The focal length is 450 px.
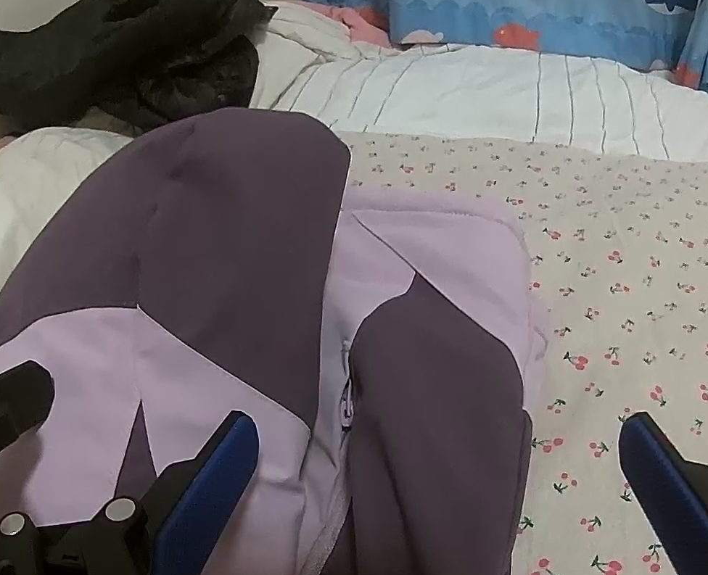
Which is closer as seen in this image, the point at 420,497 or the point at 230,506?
the point at 230,506

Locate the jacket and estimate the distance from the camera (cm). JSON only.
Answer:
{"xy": [236, 283], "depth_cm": 14.8}

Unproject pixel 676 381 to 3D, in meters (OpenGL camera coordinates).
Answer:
(0.233, -0.071, -0.261)

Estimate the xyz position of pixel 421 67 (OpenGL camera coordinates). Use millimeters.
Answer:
(110, 399, -737)

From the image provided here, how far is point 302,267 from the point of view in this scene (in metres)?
0.161

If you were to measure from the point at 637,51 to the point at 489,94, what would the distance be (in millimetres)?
467

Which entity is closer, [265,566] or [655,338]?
[265,566]

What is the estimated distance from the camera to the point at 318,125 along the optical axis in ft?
0.609

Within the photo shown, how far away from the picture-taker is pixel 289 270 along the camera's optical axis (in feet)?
0.518

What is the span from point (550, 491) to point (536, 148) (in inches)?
18.84

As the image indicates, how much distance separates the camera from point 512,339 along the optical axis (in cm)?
17.8

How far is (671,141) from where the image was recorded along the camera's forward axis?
0.553m

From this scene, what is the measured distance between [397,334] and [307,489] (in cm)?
6.7

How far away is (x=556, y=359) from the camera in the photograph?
11.88 inches

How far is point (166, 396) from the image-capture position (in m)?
0.129

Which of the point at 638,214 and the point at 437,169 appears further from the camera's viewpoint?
the point at 437,169

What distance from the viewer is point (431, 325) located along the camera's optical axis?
0.178 m

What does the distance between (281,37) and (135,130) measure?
33.0 cm
